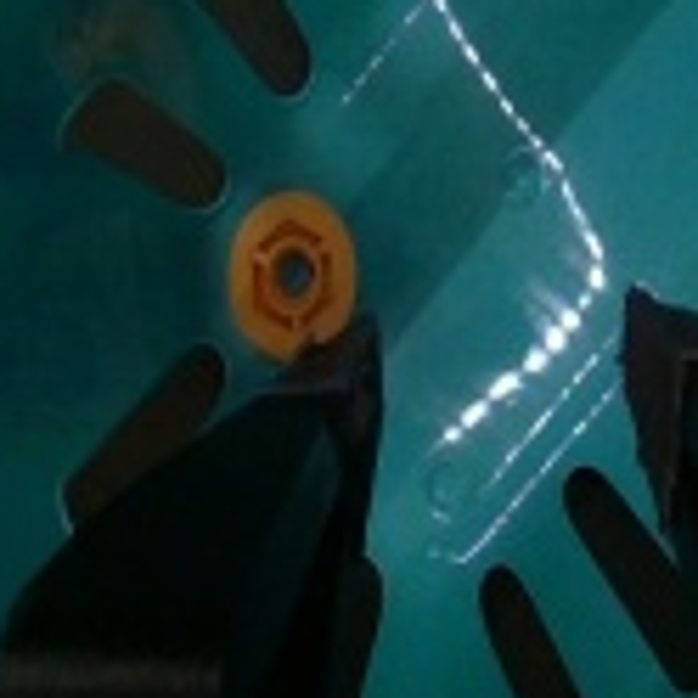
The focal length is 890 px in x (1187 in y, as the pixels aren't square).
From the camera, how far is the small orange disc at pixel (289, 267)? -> 23.7 cm
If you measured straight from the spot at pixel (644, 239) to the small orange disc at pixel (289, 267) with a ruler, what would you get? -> 9.7 cm
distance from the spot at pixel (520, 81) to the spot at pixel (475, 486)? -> 8.4 cm
